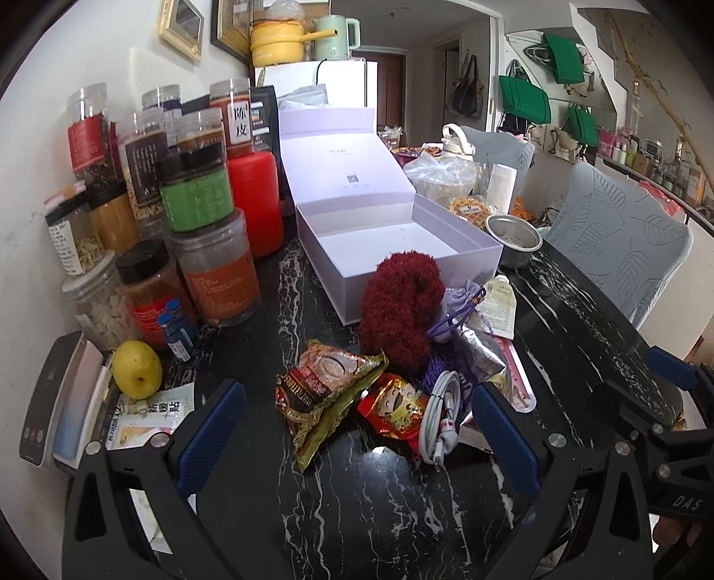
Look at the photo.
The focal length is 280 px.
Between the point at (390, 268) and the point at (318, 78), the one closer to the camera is the point at (390, 268).
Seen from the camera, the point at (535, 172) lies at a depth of 179.7cm.
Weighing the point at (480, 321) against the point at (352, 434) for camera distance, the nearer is the point at (352, 434).
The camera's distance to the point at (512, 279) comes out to 35.5cm.
